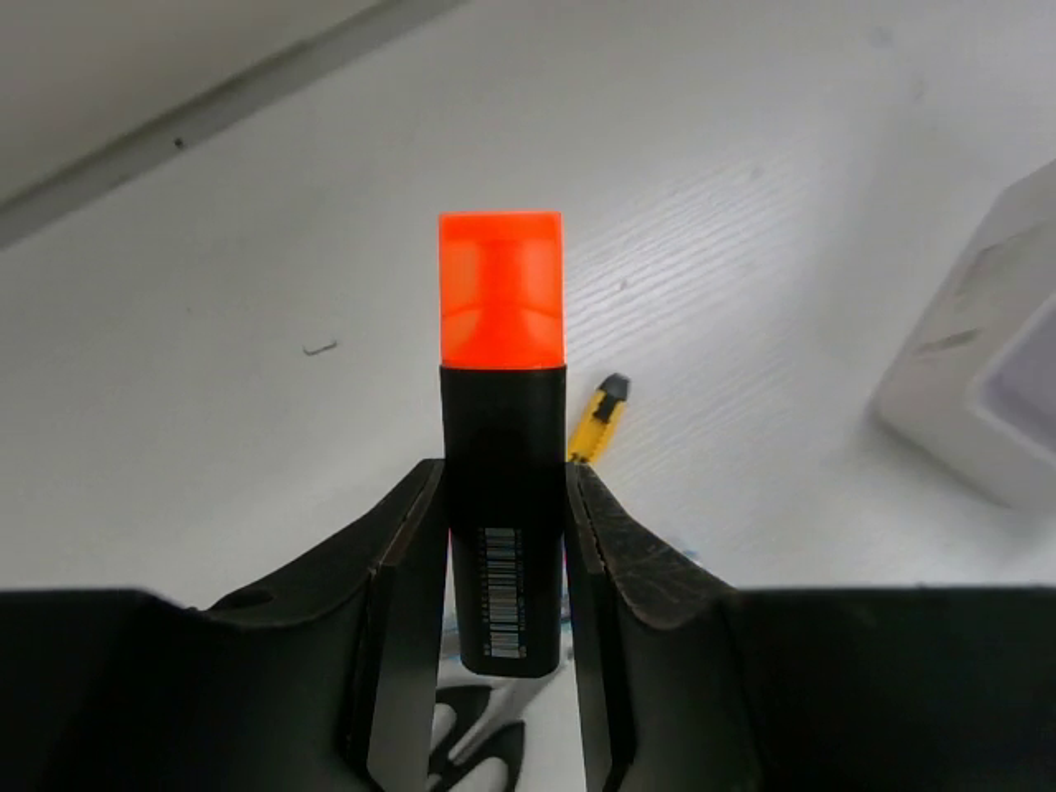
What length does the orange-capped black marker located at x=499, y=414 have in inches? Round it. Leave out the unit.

4

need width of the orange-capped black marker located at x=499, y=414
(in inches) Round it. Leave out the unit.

1

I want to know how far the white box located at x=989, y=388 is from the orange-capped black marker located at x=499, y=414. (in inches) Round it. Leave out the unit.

8

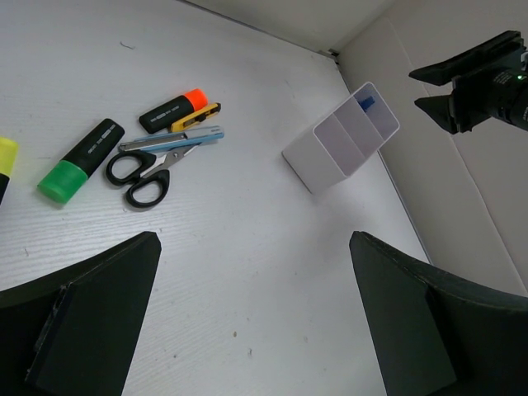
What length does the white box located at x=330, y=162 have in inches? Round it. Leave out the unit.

8

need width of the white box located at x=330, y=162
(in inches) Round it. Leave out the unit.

4

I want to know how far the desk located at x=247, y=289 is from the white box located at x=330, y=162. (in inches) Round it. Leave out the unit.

9

